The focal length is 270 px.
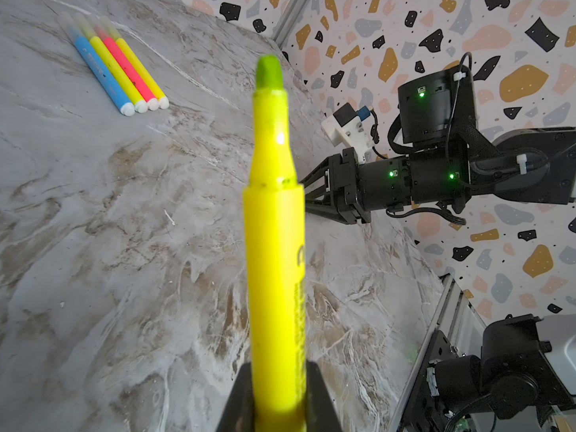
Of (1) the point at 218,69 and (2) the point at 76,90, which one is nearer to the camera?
(2) the point at 76,90

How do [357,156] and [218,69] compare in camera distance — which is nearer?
[357,156]

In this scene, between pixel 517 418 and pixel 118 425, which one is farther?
pixel 517 418

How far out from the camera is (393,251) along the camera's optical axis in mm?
524

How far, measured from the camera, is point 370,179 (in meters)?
0.319

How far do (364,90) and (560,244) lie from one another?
0.500 metres

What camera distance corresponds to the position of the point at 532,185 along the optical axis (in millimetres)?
244

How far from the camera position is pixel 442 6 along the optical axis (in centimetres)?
55.3

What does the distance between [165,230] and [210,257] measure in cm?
5.0

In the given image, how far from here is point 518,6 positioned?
0.493m

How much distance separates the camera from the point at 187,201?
0.294 metres

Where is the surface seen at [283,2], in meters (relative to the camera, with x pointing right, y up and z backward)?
(-0.011, 0.500, -0.697)

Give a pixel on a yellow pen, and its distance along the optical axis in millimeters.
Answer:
[273,247], 61 millimeters

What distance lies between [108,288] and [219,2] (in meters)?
0.629

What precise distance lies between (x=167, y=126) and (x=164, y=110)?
26 mm

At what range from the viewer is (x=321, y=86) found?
2.415 feet

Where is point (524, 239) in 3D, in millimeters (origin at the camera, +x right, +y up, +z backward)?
(480, -46, -548)

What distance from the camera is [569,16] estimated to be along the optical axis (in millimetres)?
462
